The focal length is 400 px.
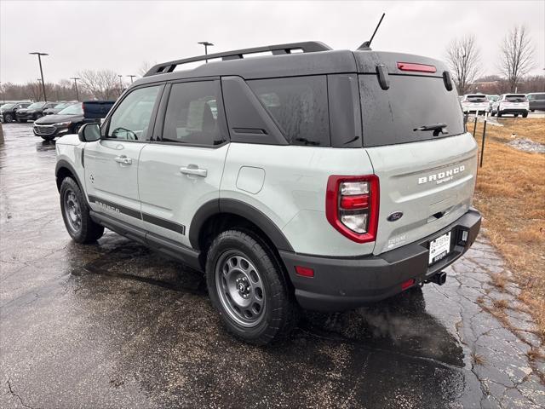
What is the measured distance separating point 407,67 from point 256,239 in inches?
58.1

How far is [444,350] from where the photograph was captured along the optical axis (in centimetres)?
276

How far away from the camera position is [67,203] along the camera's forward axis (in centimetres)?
504

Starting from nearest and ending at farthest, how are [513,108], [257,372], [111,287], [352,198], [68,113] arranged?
[352,198] < [257,372] < [111,287] < [68,113] < [513,108]

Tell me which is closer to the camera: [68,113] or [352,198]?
[352,198]

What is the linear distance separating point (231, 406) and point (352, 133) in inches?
66.6

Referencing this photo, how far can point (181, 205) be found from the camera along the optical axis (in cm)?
307

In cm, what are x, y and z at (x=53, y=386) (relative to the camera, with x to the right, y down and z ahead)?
(-135, 112, 244)

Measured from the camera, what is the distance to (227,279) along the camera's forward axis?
116 inches

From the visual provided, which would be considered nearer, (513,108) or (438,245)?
(438,245)

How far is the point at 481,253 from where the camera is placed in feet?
14.7

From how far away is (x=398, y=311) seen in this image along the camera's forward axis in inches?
129

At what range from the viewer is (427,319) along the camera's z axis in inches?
124

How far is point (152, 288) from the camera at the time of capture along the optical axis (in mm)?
3736

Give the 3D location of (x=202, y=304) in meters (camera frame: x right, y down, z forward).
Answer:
(-0.61, 0.87, 3.44)

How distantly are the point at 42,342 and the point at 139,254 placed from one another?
1.77 m

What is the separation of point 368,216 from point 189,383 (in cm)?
150

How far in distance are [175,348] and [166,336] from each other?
18cm

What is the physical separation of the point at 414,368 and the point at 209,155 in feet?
6.48

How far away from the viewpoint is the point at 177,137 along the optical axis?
10.5ft

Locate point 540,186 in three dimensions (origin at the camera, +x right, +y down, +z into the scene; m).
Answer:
(4.98, -0.34, 7.38)

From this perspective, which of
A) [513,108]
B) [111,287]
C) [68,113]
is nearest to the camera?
[111,287]

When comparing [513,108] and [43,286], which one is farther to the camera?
[513,108]
